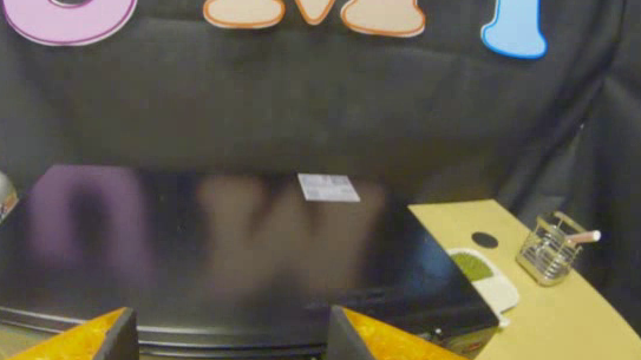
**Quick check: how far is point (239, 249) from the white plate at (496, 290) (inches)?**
Roughly 16.3 inches in a straight line.

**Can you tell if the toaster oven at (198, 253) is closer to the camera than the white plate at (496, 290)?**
Yes.

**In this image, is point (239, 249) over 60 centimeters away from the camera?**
No.

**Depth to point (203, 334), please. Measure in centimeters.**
About 17.5 centimeters from the camera.

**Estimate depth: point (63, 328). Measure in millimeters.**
About 151 millimeters.

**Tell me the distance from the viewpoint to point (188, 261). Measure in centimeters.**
Around 22.5 centimeters.

